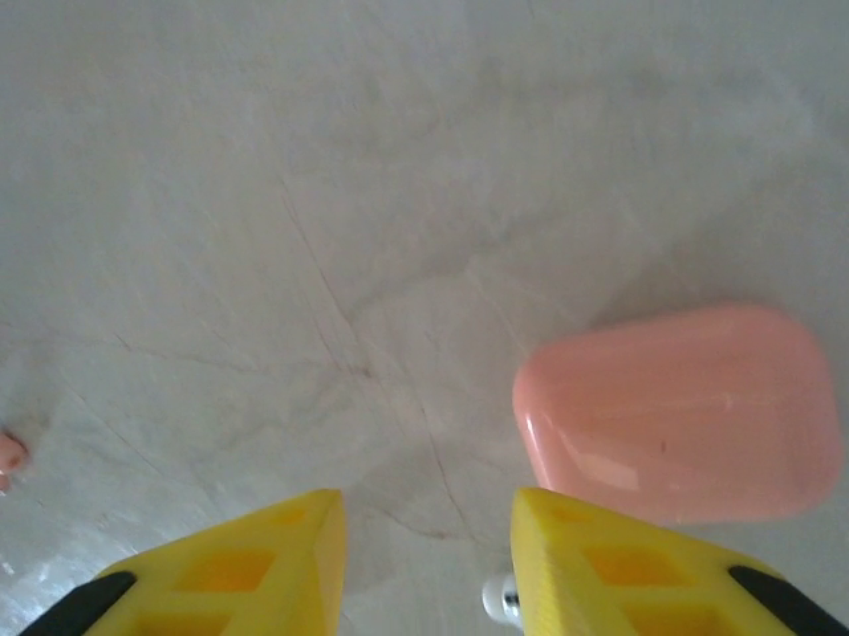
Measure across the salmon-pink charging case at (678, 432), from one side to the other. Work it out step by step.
Real span ≈ 4.2 cm
Opposite edges: (660, 319), (693, 520)
Span in pixels = √((693 - 660)² + (520 - 319)²) = 204 px
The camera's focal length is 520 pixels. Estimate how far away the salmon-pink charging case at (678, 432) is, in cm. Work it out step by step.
Distance = focal length × real span / span in pixels = 520 × 4.2 / 204 = 10.7 cm
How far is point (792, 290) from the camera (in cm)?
10.4
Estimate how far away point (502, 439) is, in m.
0.138
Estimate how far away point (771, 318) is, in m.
0.096
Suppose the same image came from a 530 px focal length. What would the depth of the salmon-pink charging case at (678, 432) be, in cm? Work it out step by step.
Distance = focal length × real span / span in pixels = 530 × 4.2 / 204 = 10.9 cm
